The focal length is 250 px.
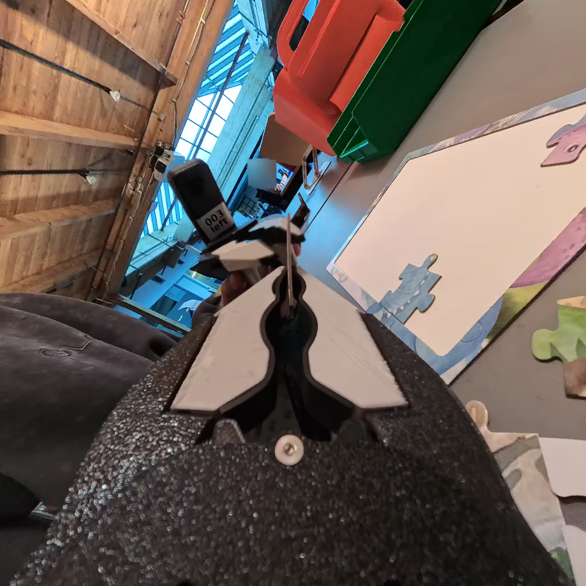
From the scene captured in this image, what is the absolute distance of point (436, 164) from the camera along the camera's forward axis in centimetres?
28.9

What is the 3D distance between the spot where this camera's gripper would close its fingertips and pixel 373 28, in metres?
0.733

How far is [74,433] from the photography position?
209mm

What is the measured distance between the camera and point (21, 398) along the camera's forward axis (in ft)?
0.680

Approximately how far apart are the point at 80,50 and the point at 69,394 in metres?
4.376

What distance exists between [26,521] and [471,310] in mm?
325

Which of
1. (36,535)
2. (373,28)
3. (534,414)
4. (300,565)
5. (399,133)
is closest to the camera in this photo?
(300,565)

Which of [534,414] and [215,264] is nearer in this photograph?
[534,414]

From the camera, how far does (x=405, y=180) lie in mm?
340

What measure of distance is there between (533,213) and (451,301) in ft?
0.232

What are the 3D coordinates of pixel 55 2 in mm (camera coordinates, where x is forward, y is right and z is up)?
(2328, -2249, 2752)

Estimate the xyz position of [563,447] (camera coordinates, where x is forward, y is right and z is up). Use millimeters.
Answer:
(94, 103, -59)

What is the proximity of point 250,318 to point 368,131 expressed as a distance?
1.484 feet

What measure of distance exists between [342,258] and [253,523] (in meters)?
0.372

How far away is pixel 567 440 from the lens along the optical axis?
9.4 centimetres

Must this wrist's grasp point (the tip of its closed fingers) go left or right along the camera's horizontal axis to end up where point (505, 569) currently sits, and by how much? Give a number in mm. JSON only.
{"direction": "right", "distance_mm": 33}

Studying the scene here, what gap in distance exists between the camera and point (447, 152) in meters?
0.283

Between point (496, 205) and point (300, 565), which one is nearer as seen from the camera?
point (300, 565)

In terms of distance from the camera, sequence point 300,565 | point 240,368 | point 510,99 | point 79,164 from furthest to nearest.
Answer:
point 79,164 > point 510,99 > point 240,368 > point 300,565

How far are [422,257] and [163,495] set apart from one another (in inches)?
9.40

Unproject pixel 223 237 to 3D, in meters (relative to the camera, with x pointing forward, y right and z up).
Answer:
(0.277, -0.078, 0.063)

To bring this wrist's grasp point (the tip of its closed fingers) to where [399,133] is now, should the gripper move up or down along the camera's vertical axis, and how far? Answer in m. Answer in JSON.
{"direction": "up", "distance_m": 0.260}

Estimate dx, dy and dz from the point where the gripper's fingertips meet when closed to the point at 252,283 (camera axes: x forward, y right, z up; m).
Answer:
(0.066, -0.035, -0.006)

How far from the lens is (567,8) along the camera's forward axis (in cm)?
23.0

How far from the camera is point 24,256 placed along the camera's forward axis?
11.479ft

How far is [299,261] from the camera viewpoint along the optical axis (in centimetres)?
62.9

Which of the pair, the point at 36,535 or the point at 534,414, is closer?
the point at 534,414
